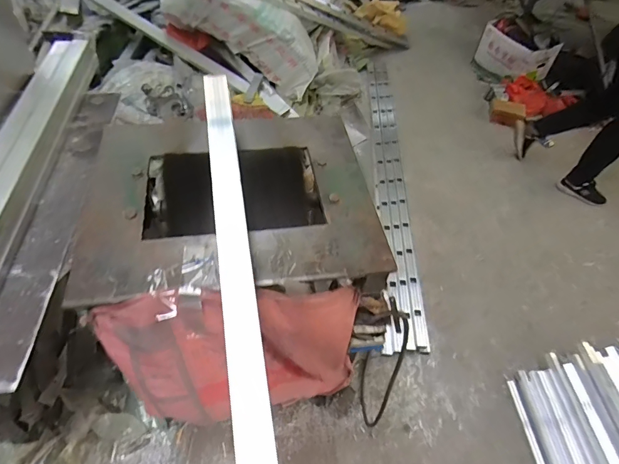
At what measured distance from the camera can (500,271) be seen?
1.551 m

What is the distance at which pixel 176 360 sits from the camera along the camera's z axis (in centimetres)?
72.7

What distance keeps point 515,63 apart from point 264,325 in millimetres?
2420

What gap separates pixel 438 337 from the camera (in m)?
1.407

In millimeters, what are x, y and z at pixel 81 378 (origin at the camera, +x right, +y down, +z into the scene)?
(-639, 410, 1105)

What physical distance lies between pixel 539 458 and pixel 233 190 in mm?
1164

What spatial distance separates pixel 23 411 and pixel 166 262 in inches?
29.24

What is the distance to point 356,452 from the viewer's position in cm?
115.6

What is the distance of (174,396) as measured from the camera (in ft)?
2.633

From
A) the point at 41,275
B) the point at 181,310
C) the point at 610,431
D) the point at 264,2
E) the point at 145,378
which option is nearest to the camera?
the point at 181,310

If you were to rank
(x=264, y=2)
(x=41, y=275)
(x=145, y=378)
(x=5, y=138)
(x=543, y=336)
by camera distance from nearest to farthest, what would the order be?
(x=145, y=378)
(x=41, y=275)
(x=5, y=138)
(x=543, y=336)
(x=264, y=2)

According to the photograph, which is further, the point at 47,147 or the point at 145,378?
the point at 47,147

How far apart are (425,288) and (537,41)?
5.694 feet

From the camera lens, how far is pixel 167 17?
184.6cm

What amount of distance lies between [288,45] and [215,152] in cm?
131.3

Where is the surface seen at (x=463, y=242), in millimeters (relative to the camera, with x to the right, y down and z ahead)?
(608, 41, 1561)

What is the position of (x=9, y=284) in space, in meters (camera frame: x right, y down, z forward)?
(-0.621, 0.108, 0.817)

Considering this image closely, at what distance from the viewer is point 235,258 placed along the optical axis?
618 mm

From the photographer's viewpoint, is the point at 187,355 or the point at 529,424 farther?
the point at 529,424

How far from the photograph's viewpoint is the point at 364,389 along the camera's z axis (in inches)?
50.09

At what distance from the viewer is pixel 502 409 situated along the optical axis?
1246mm

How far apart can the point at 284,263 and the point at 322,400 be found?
0.700m

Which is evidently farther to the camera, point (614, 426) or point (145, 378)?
point (614, 426)
